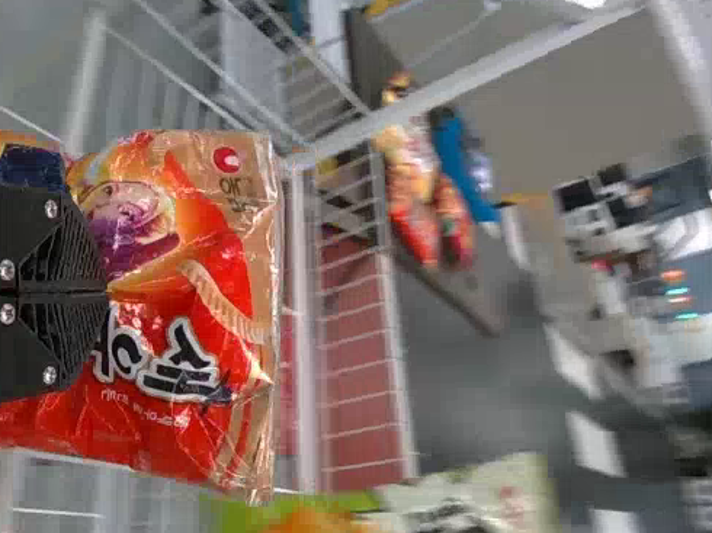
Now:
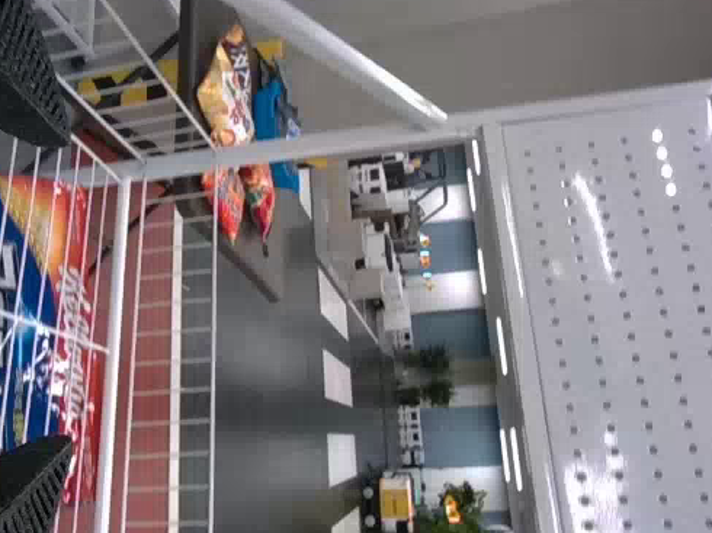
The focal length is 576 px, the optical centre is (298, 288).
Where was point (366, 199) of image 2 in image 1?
[590, 244]
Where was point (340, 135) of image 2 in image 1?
[486, 61]
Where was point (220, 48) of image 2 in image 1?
[386, 93]
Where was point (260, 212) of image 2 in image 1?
[457, 240]
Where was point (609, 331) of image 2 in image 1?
out of view
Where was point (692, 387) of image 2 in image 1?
out of view
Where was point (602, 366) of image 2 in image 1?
out of view
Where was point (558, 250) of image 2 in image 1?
out of view
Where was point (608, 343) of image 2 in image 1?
out of view
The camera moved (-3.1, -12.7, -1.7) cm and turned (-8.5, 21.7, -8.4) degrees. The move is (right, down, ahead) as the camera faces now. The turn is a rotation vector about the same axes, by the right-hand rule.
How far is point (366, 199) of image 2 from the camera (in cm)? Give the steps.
Match in image 1: (590, 244)
Lens distortion: small
Without the rotation = (590, 244) rotated by (8.5, -21.7, 8.4) degrees = (362, 190)
Disparity in y = 190 - 199 = -9 px, too small to triangulate
Depth ≈ 831.3 cm
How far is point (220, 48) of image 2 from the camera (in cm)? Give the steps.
Match in image 1: (386, 93)
Lens distortion: small
Without the rotation = (386, 93) rotated by (8.5, -21.7, 8.4) degrees = (201, -10)
Disparity in y = -10 - 48 = -58 px
Pixels from centre = -10 - 288 = -298 px
Depth = (focal length * move down - pixels from centre * move ahead) / disparity = (576 * (-12.7) - (-298) * (-1.7)) / (-58) = (-7315.2 - 506.6) / (-58) = -7821.8 / (-58) = 134.9 cm
